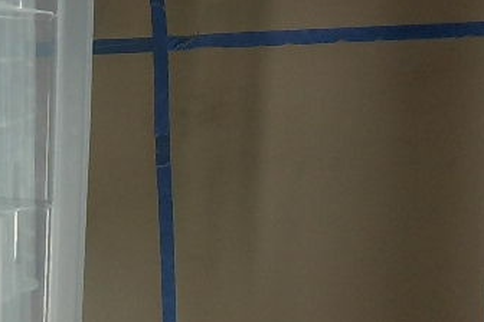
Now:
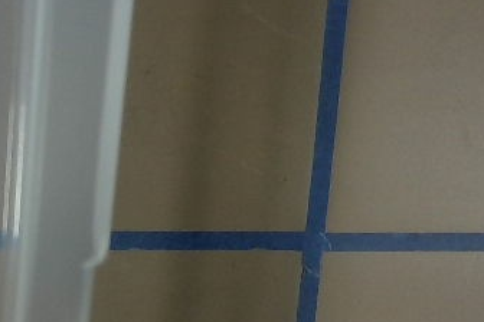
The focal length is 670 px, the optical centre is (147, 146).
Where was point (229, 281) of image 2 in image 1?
[449, 62]
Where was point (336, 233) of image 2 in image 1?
out of view
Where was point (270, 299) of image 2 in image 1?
[480, 77]
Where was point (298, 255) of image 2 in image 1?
out of view
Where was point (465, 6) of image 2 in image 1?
out of view
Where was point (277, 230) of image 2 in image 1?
out of view
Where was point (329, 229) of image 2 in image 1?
out of view
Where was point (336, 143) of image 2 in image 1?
out of view
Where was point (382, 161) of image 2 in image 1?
out of view
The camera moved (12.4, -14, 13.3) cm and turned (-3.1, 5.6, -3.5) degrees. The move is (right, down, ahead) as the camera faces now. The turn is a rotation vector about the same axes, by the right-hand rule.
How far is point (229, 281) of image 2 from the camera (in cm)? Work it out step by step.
Same point in image 1: (449, 62)
Lens distortion: small
Corrected for the turn = (449, 62) rotated by (3.1, -5.6, 3.5) degrees = (381, 45)
Shift in y = 45 − 281 = -236 px
Pixels from centre = 45 − 146 = -101 px
Depth = (focal length × move down − pixels from centre × move ahead) ÷ shift = (670 × (-14) − (-101) × 13.3) ÷ (-236) = (-9380 − (-1343.3)) ÷ (-236) = -8036.7 ÷ (-236) = 34.1 cm
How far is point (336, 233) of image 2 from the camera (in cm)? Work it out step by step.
Same point in image 1: out of view, so can't triangulate
Estimated depth ≈ 34.1 cm
